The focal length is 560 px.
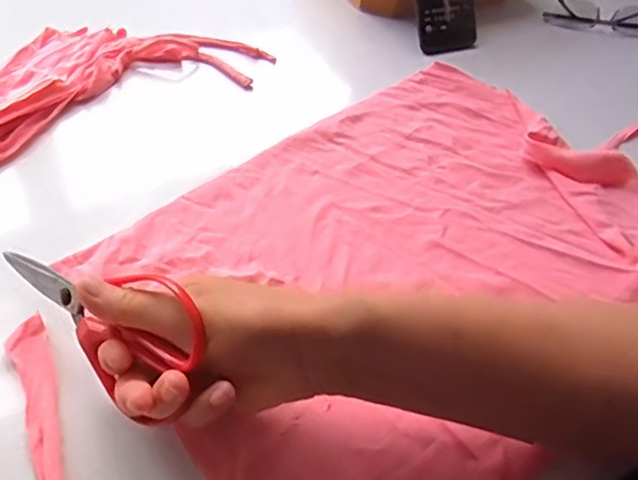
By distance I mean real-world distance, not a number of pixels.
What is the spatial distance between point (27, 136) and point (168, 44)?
7.05 inches

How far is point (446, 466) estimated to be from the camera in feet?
1.034

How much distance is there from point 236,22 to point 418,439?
74.0 cm

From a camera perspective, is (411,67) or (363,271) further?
(411,67)

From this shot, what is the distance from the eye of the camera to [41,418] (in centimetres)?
29.9

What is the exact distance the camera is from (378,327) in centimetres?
27.4

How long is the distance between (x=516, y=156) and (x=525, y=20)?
329 millimetres

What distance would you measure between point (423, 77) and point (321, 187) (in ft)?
0.721

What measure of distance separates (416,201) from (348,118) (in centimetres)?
11.4

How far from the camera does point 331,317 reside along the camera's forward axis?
26.9 cm

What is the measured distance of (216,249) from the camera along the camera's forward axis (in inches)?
15.79

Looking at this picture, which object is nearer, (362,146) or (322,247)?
(322,247)

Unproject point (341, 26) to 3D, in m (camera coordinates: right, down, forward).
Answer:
(0.029, -0.282, 0.733)

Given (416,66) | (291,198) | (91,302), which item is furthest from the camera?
(416,66)

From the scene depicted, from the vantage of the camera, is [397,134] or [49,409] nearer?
[49,409]

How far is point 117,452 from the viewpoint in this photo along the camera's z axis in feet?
0.964

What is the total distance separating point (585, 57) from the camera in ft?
2.364

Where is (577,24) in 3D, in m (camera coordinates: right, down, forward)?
(0.331, -0.277, 0.737)

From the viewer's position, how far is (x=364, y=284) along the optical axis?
388 millimetres

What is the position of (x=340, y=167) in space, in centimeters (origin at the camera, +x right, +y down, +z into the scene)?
(1.7, -6.2, 47.8)

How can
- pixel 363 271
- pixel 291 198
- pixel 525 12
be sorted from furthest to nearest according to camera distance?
pixel 525 12 → pixel 291 198 → pixel 363 271

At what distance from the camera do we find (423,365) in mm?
282

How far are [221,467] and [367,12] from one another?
0.573 metres
